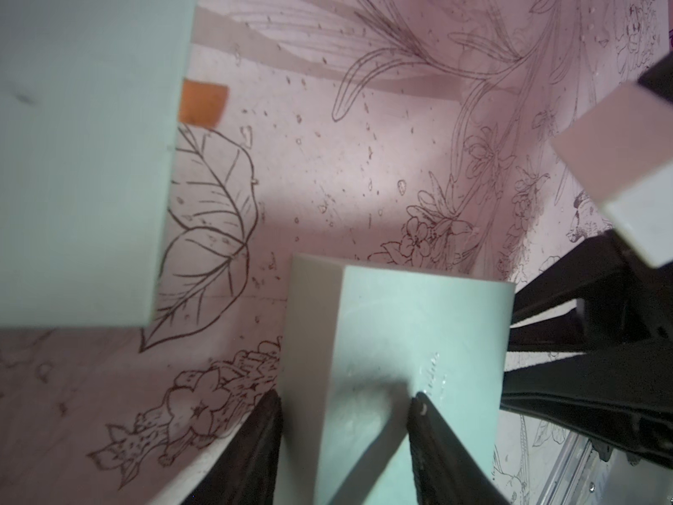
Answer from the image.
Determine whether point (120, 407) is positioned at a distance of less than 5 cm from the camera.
No
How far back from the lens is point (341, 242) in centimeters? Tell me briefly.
I'd say 11.6 cm.
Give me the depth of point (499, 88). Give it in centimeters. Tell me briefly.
Roughly 16.4 cm.
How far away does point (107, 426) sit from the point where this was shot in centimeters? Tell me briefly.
It's roughly 8.2 cm from the lens.
